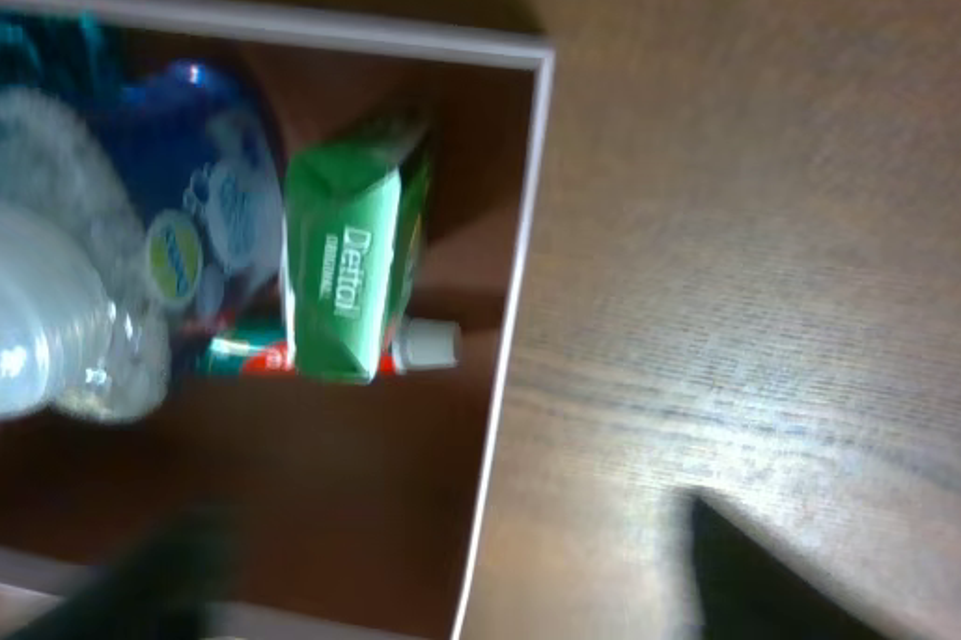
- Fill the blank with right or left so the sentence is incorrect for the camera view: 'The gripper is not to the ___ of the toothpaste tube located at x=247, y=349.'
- Right
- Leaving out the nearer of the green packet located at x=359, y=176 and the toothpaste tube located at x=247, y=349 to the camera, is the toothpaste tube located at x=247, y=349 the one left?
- Yes
